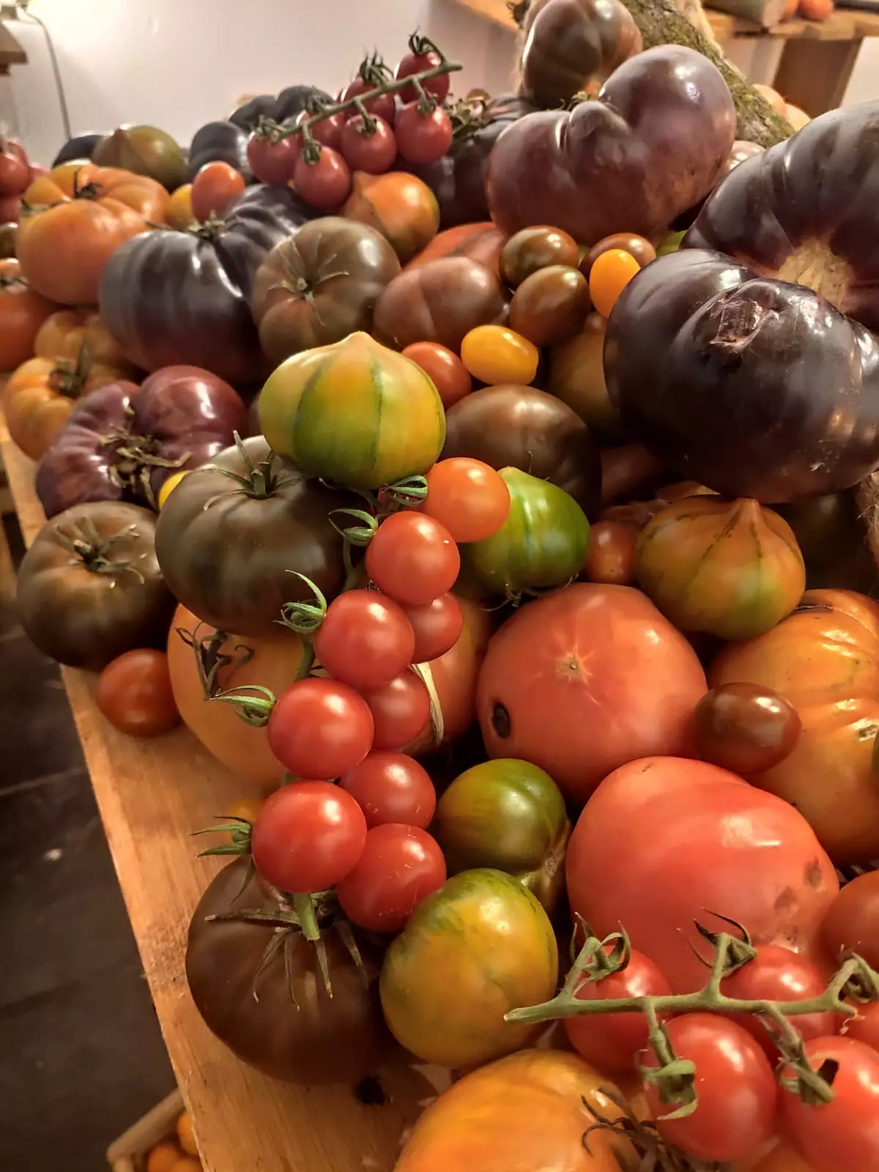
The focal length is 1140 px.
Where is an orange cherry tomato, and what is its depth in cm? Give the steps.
Position in the image: (466, 498)
Edge pixels: (433, 466), (499, 527)
Span in pixels = √((499 − 433)² + (527 − 466)²) = 90 px
Physical span ≈ 2.9 cm
Depth = focal length × physical span / span in pixels = 1140 × 2.9 / 90 = 36.7 cm
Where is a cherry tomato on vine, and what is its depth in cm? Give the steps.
Position in the image: (617, 1028)
Edge pixels: (592, 1064), (646, 957)
Span in pixels = √((646 − 592)² + (1064 − 957)²) = 120 px
Physical span ≈ 3.2 cm
Depth = focal length × physical span / span in pixels = 1140 × 3.2 / 120 = 30.4 cm
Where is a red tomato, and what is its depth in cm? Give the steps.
Position in the image: (694, 864)
Edge pixels: (571, 836), (835, 892)
Span in pixels = √((835 − 571)² + (892 − 836)²) = 270 px
Physical span ≈ 8.1 cm
Depth = focal length × physical span / span in pixels = 1140 × 8.1 / 270 = 34.2 cm
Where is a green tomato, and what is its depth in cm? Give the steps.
Position in the image: (507, 825)
Edge pixels: (451, 783), (564, 870)
Span in pixels = √((564 − 451)² + (870 − 783)²) = 143 px
Physical span ≈ 4.6 cm
Depth = focal length × physical span / span in pixels = 1140 × 4.6 / 143 = 36.7 cm
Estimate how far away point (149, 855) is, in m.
0.43
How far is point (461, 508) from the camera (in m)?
0.37
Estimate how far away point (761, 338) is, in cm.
37.4
